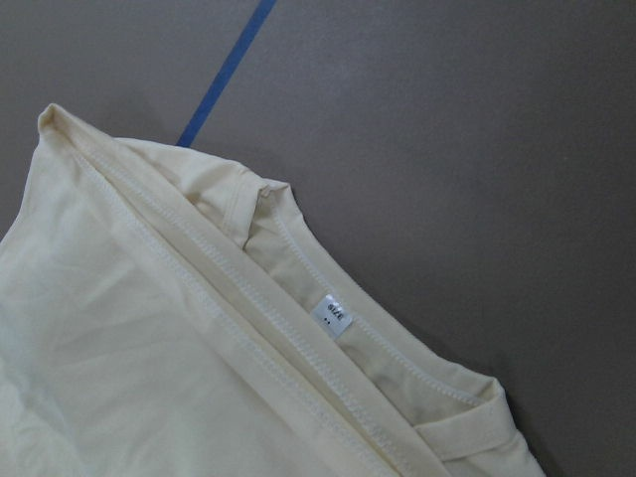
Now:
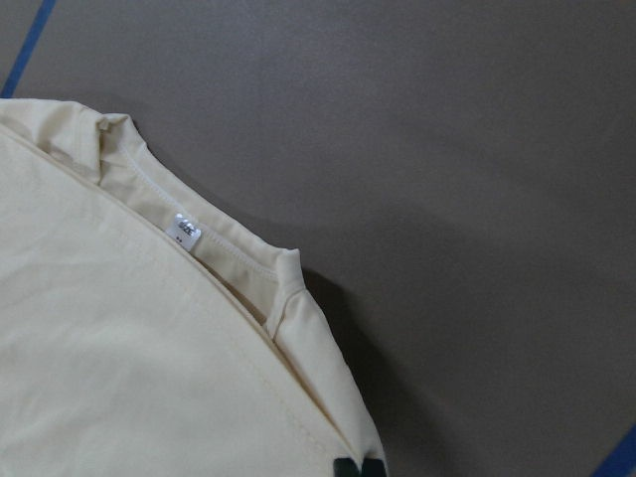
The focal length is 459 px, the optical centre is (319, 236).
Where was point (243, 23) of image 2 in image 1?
[460, 110]
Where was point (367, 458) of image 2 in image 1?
out of view
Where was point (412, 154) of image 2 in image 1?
out of view
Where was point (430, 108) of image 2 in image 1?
out of view
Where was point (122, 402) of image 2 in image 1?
out of view
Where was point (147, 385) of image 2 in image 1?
out of view
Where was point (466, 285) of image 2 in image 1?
out of view
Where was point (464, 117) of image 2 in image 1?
out of view
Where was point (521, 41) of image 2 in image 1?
out of view
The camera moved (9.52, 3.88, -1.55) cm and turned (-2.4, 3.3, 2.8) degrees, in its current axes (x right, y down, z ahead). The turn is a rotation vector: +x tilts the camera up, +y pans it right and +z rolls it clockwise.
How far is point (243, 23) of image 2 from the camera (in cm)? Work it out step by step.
In image 1: (460, 110)
Lens distortion: small
Corrected for the turn = (460, 110) rotated by (2.4, -3.3, -2.8) degrees = (426, 85)
Parallax in x = 426 - 243 = 183 px
Pixels from centre = 426 - 319 = 107 px
Depth = (focal length * move right - pixels from centre * move ahead) / parallax = (459 * 9.52 - 107 * (-1.55)) / 183 = (4369.68 - (-165.85)) / 183 = 4535.53 / 183 = 24.8 cm
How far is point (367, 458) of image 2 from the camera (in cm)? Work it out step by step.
In image 1: out of view, so can't triangulate
Estimated depth ~ 15.7 cm
